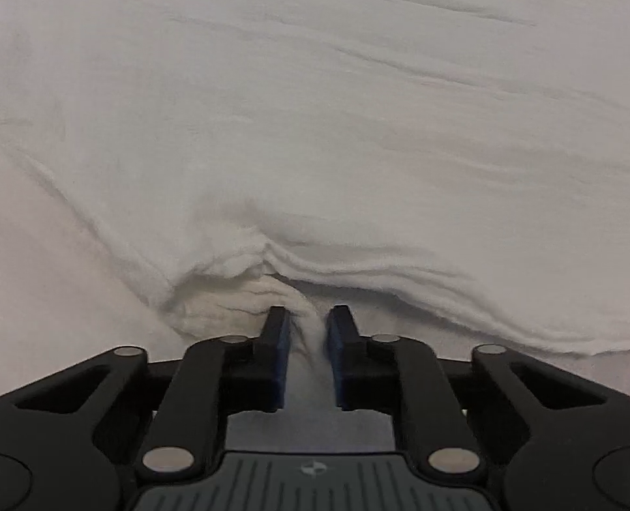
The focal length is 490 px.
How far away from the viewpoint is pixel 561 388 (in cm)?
8.3

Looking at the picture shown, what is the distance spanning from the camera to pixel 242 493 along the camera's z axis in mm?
58

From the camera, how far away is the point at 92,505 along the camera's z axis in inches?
2.02

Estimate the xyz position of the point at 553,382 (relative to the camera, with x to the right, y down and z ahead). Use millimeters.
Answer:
(46, 26, 85)

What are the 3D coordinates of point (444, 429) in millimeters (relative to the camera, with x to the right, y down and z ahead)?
(20, 28, 71)

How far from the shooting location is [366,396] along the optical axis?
10.3 centimetres

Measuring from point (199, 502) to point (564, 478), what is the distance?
1.90 inches

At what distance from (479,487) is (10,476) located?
0.209 feet

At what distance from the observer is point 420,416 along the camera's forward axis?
7.5 centimetres

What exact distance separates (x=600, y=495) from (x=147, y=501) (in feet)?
0.193

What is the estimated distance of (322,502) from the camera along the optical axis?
5.7cm

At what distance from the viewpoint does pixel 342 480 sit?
0.061 m

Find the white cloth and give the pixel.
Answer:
(310, 81)

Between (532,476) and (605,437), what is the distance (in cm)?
1.6

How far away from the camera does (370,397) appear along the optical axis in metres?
0.103
